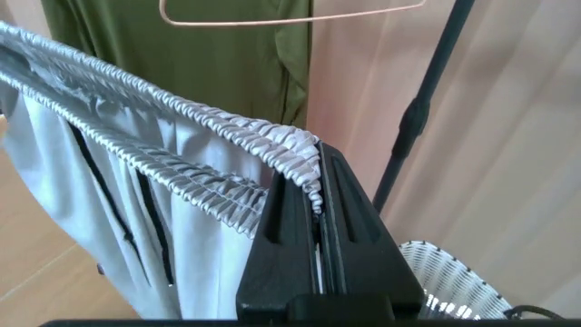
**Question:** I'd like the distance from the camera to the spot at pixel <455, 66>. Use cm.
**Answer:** Close to 61.7 cm.

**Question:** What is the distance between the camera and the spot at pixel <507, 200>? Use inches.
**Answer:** The depth is 28.1 in.

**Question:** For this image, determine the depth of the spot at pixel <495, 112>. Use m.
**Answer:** Roughly 0.644 m.

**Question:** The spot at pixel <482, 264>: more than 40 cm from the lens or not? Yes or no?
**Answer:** yes

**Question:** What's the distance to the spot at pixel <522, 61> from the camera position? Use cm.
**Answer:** That's 56.9 cm.

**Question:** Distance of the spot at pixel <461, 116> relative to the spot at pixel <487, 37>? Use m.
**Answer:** Around 0.176 m.

